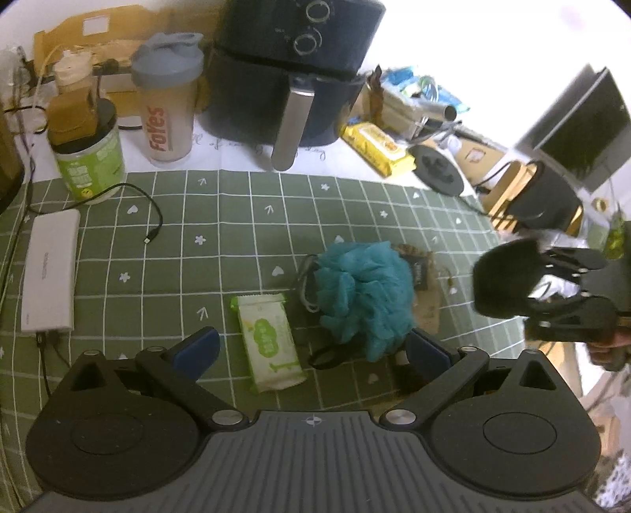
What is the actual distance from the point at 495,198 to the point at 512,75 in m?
0.558

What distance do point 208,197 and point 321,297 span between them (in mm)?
217

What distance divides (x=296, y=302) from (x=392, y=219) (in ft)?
0.763

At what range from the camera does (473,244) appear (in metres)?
0.531

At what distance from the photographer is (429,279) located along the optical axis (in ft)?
1.373

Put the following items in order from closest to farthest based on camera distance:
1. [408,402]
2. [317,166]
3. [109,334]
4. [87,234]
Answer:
1. [408,402]
2. [109,334]
3. [87,234]
4. [317,166]

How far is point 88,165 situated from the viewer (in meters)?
0.266

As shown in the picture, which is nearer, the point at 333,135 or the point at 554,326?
the point at 554,326

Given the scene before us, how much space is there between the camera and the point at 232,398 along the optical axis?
0.282m

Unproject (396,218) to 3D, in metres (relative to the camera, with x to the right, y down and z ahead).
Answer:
(0.143, -0.077, 0.486)

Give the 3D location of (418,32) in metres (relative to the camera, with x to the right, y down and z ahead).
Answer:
(0.294, -0.643, 0.588)

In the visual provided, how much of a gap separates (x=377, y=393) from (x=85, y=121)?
47.2cm

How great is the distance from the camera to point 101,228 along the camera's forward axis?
314mm

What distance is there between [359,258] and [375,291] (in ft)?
0.125

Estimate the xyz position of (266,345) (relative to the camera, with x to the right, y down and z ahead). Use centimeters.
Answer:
(-5.0, 8.7, 30.1)

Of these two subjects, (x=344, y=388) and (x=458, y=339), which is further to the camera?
(x=458, y=339)

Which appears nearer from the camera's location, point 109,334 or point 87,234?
point 109,334

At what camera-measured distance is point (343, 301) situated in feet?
0.933

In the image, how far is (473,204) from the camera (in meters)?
0.598

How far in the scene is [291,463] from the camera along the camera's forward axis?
4.6cm

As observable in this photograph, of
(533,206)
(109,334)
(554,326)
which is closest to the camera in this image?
(554,326)

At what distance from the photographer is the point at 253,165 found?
440mm

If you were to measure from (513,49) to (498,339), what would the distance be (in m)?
0.906
